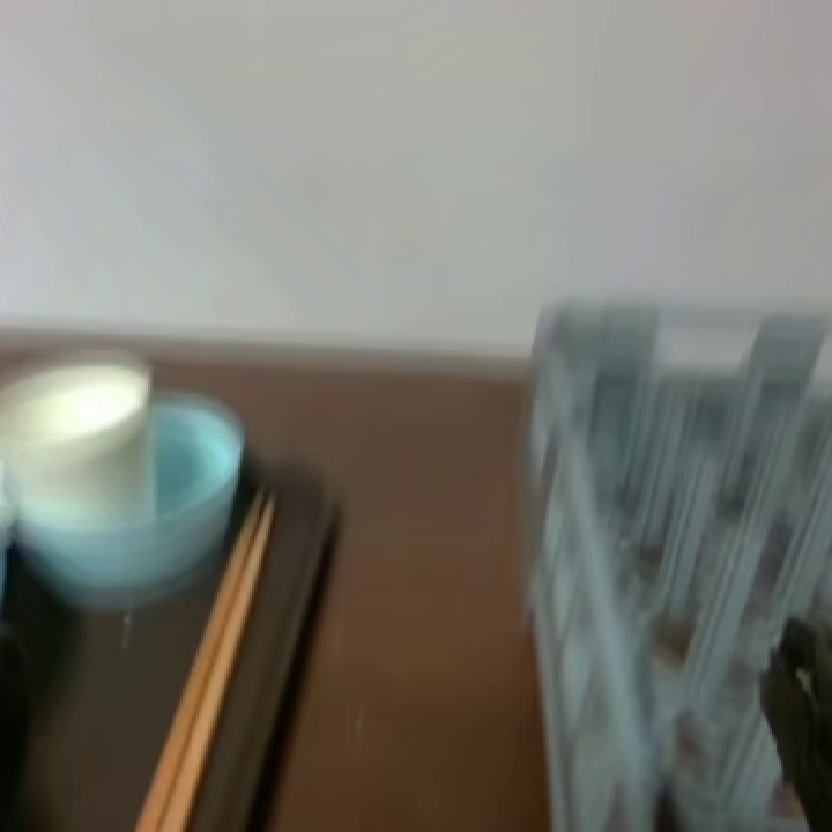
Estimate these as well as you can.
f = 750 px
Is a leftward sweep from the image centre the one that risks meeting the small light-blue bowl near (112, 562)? yes
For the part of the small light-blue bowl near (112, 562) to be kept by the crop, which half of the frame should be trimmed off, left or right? right
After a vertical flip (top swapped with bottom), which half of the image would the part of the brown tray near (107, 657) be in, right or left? left
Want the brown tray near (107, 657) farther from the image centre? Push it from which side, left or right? right
